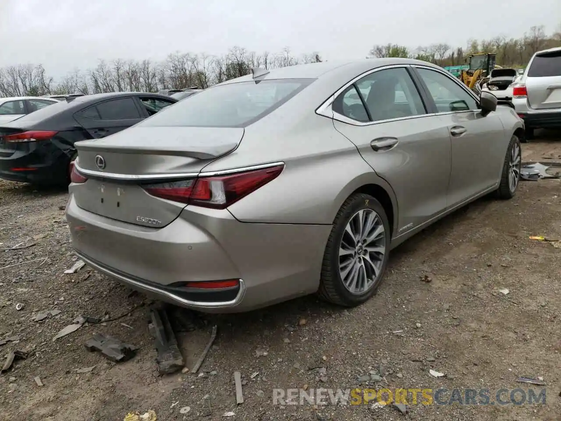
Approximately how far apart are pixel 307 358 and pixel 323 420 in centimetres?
44

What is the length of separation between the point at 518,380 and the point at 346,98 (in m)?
1.87

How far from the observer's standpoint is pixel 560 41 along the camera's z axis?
5703 centimetres

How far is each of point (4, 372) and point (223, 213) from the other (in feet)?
5.26

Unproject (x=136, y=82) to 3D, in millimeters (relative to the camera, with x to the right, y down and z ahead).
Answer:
(-11986, -10705, 36969)

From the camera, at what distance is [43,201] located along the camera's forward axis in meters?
6.18

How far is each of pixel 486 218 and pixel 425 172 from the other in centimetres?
150

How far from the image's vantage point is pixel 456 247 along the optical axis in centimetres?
377

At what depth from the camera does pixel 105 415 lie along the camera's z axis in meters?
2.12

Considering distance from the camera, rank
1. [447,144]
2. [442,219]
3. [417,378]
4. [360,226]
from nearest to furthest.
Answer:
1. [417,378]
2. [360,226]
3. [447,144]
4. [442,219]

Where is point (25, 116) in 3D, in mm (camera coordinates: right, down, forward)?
(-3854, -1419, 6684)

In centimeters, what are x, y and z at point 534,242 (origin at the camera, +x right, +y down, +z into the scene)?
(216, 27, 377)

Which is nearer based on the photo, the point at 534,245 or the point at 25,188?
the point at 534,245

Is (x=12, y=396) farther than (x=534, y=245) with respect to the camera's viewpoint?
No

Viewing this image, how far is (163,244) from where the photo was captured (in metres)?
2.14

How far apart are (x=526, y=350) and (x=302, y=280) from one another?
1262 millimetres

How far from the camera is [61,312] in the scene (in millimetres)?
3076

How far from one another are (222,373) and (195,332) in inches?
17.7

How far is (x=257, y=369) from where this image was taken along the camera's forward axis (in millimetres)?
2369

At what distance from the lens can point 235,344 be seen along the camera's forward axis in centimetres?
258

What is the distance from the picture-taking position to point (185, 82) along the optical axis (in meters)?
35.7

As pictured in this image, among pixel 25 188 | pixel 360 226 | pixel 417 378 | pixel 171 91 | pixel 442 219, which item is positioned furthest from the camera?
pixel 171 91

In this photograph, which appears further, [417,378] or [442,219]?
[442,219]
